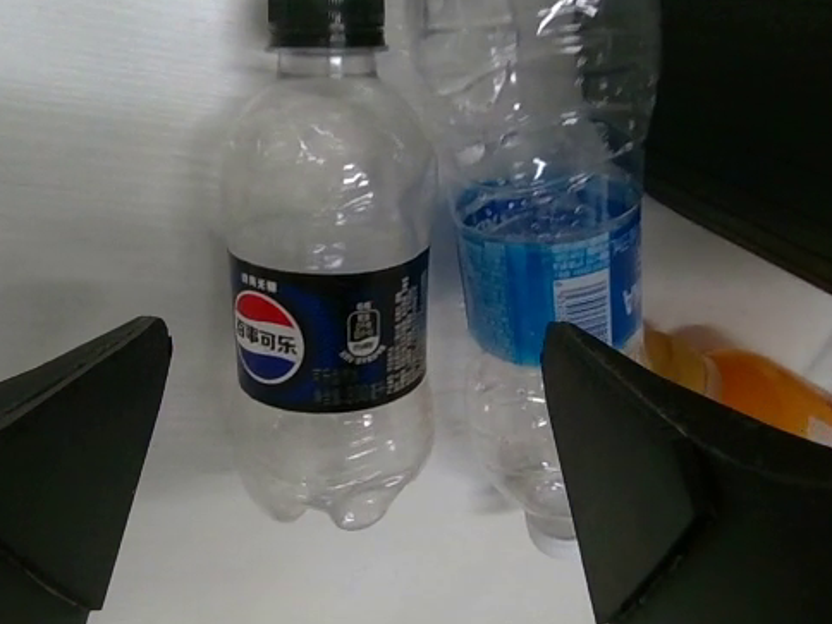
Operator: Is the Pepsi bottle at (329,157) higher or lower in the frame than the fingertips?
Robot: In the frame, the Pepsi bottle at (329,157) appears higher than the fingertips.
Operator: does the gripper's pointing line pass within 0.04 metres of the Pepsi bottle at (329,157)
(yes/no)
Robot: Yes
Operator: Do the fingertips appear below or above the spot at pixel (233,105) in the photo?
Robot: In the photo, the fingertips are below the spot at pixel (233,105).
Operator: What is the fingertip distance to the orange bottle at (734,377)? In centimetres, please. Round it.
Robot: 20 centimetres in a straight line.
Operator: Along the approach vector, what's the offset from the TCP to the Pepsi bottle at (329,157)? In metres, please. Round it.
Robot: About 0.04 metres.
